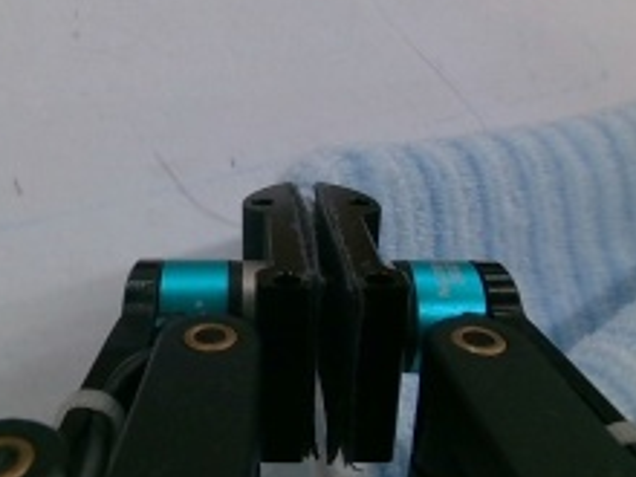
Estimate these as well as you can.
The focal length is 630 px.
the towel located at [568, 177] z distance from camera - 21.7cm
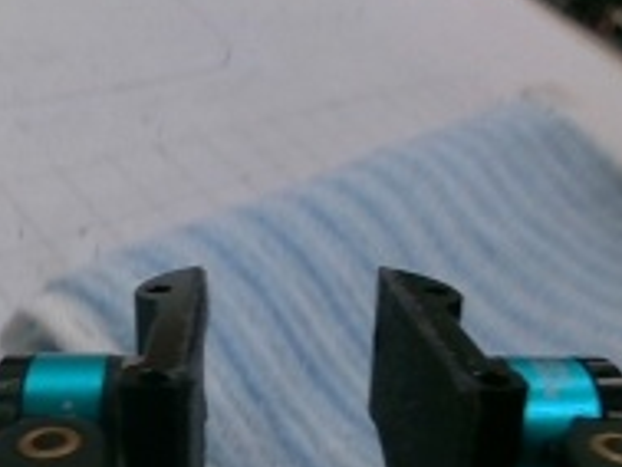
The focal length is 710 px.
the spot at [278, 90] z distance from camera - 30.4cm
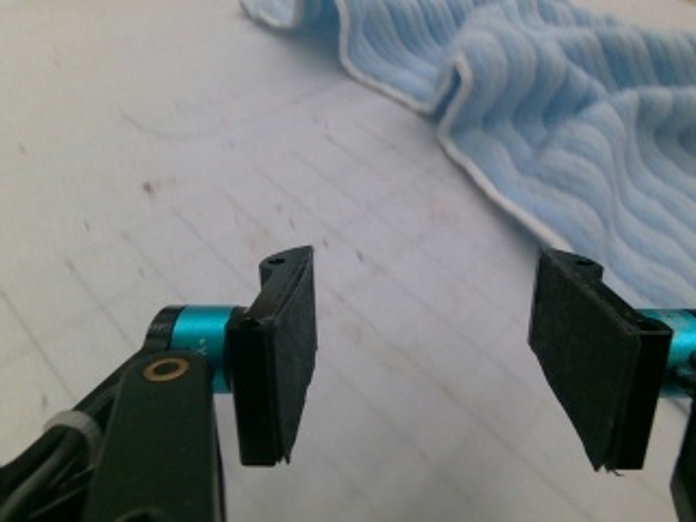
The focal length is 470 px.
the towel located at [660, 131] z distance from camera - 23.1cm
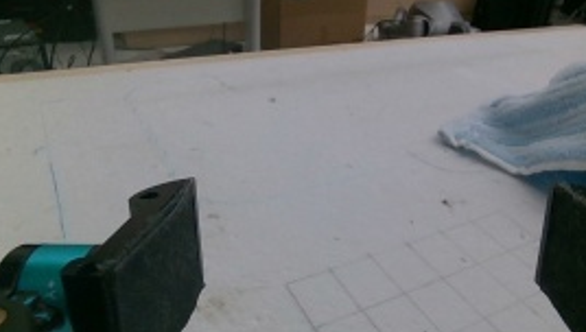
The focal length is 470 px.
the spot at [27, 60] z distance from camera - 145.9cm
